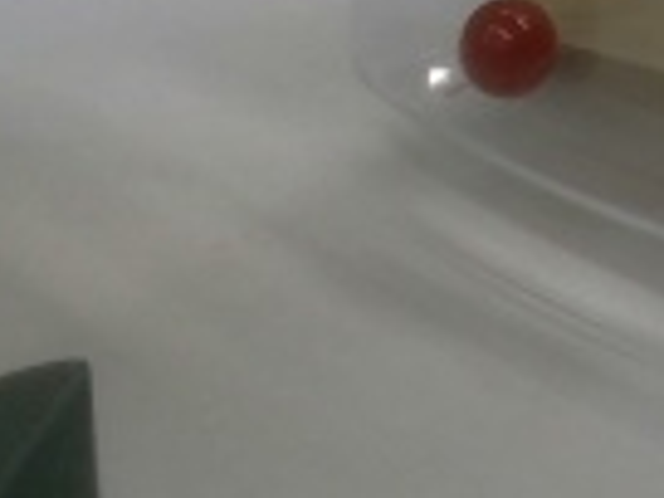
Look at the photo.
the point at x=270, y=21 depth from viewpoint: 32.8 centimeters
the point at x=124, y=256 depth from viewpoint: 24.1 centimeters
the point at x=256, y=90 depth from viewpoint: 29.7 centimeters
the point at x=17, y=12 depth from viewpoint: 34.1 centimeters
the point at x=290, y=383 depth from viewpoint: 20.7 centimeters
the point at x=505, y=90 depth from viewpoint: 18.9 centimeters
